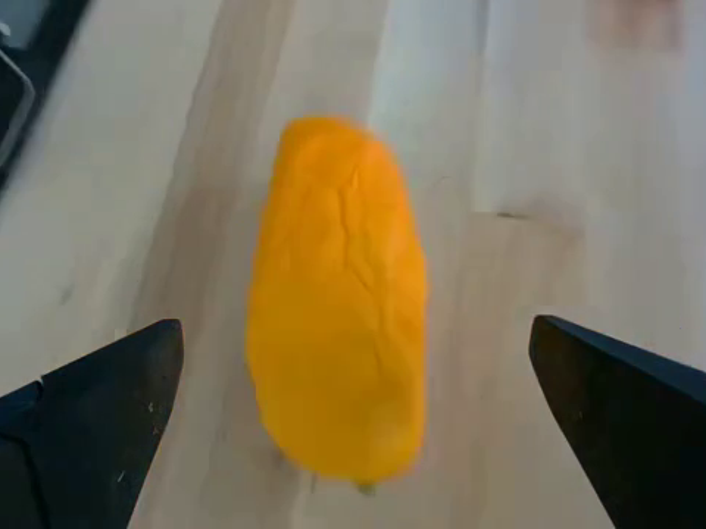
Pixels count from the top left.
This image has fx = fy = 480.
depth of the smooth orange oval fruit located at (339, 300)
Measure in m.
~0.124 m
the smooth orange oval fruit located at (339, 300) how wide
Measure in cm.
~4.9 cm
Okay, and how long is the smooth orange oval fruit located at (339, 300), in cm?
~10.8 cm
